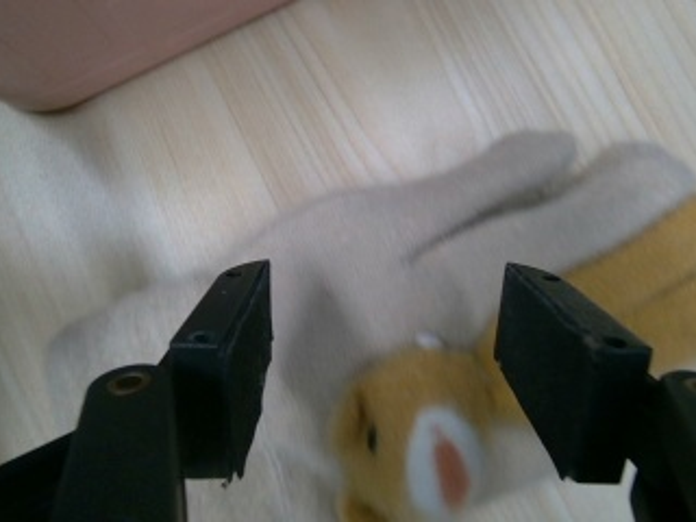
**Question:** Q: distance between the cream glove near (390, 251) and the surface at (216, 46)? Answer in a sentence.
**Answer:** The cream glove near (390, 251) and the surface at (216, 46) are 96 mm apart.

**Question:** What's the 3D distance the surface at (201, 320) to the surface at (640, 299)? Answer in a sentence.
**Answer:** The surface at (201, 320) and the surface at (640, 299) are 125 mm apart.

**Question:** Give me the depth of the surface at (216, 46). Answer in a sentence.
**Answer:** From the lens, the surface at (216, 46) is about 166 mm away.

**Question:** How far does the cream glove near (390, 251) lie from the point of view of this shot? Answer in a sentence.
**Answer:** The range from the camera to the cream glove near (390, 251) is 148 mm.

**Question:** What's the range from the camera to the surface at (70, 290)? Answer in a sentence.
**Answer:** Along the camera's viewing axis, the surface at (70, 290) is 156 mm out.

